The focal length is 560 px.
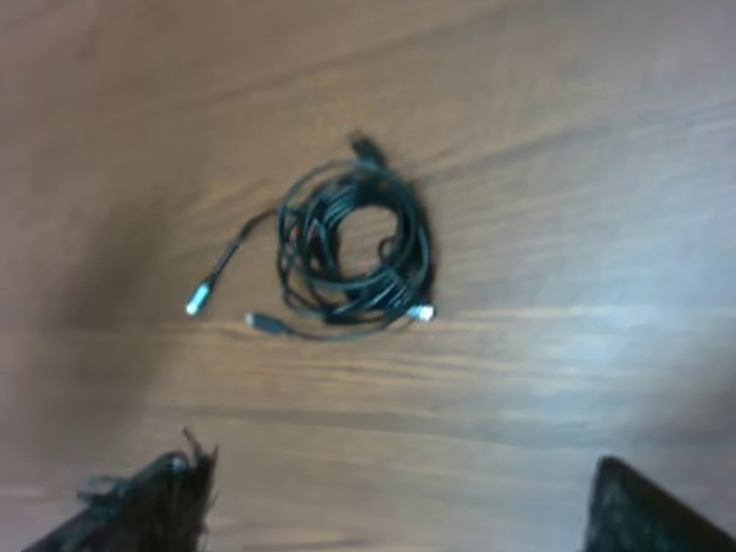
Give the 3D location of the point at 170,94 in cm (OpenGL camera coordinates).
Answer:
(-19.2, 17.8, -56.1)

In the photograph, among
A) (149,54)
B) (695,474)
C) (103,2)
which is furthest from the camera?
(103,2)

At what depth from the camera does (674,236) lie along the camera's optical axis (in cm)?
32.7

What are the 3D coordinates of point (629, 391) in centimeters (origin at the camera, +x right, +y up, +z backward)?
(16.0, -7.1, -33.2)

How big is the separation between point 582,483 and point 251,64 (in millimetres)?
433

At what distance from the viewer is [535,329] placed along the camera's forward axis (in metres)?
0.364

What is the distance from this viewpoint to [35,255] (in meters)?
0.646

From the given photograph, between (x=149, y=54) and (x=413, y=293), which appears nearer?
(x=413, y=293)

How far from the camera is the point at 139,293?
555mm

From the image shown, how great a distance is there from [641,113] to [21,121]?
67.9 centimetres

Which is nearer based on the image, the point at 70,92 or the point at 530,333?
the point at 530,333

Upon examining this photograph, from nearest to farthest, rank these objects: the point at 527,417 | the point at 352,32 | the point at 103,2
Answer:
1. the point at 527,417
2. the point at 352,32
3. the point at 103,2

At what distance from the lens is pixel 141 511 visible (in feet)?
0.241

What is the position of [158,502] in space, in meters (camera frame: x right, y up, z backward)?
(-0.028, -0.031, -0.078)

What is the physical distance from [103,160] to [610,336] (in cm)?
52.5

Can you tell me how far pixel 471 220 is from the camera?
0.393 meters

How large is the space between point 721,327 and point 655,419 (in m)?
0.066

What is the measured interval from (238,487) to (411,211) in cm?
27.3

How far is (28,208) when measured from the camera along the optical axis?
0.662 metres

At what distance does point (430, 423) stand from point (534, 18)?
29.3cm

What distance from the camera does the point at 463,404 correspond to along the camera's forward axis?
384 mm

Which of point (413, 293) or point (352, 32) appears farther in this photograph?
point (352, 32)

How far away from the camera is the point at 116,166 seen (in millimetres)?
591
